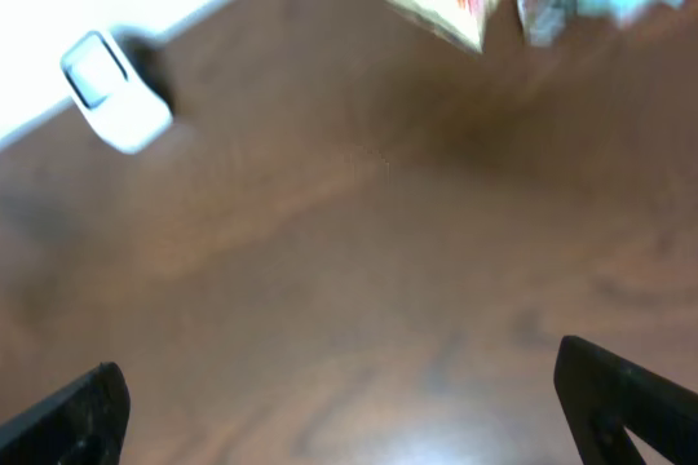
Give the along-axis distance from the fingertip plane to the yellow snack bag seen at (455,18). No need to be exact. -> Estimated 38 centimetres.
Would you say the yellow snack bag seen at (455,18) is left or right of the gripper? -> It's right for the yellow snack bag seen at (455,18).
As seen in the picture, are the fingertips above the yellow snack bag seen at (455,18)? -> No.
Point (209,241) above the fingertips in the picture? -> Yes.
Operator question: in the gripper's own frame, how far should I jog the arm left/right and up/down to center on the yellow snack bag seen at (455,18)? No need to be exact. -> To center the yellow snack bag seen at (455,18) on the tool axis, the gripper moves 12 centimetres right and 9 centimetres up.
